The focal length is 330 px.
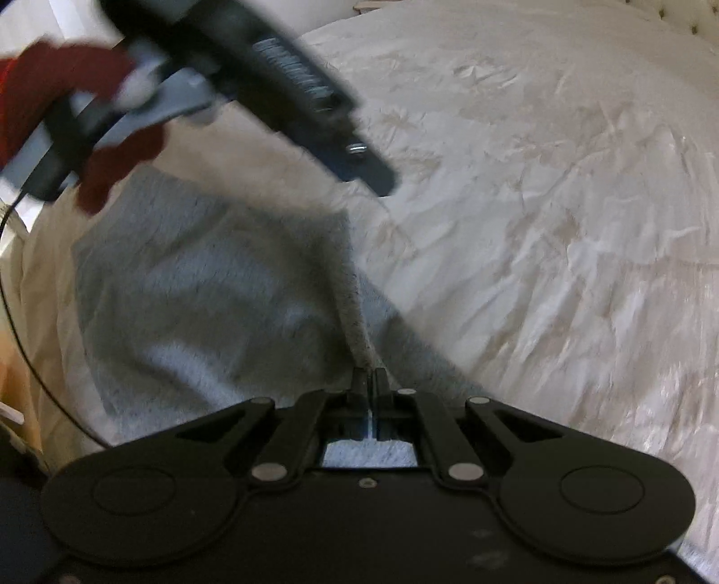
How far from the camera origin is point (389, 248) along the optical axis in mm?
245

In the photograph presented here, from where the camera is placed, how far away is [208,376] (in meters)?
0.18

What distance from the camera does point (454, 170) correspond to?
28.0 centimetres

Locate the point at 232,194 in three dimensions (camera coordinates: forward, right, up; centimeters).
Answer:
(32.7, -14.5, 11.5)

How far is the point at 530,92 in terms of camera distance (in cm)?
35.4

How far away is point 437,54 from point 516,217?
453 mm

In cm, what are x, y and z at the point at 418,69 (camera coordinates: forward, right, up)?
(44.1, 8.2, 37.3)

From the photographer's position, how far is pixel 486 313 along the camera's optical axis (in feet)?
0.66

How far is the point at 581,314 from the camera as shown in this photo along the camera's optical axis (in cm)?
18.6

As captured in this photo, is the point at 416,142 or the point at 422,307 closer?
the point at 422,307

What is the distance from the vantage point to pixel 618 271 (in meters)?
0.19

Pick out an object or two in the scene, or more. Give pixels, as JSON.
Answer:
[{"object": "red glove", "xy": [50, 90]}, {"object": "grey pants", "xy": [202, 288]}]

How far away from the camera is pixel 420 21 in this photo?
667mm

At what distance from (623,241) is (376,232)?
0.661ft

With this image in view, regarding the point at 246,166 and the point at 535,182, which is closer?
the point at 535,182

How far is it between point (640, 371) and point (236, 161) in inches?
17.68

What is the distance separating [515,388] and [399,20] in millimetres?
985

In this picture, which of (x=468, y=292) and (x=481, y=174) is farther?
(x=481, y=174)
